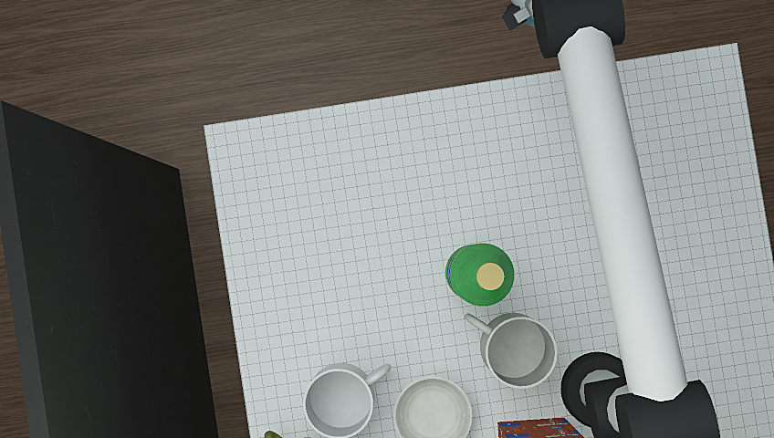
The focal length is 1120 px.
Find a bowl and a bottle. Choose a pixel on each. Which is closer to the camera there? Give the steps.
Bowl: pixel (433, 410), depth ≈ 151.9 cm
Bottle: pixel (480, 274), depth ≈ 122.8 cm
Depths: 122.8 < 151.9
Closer to the camera: bottle
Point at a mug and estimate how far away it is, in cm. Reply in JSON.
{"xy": [517, 349], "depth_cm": 152.0}
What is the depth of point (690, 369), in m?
1.521
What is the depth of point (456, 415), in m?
1.517
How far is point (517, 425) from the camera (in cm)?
147.7
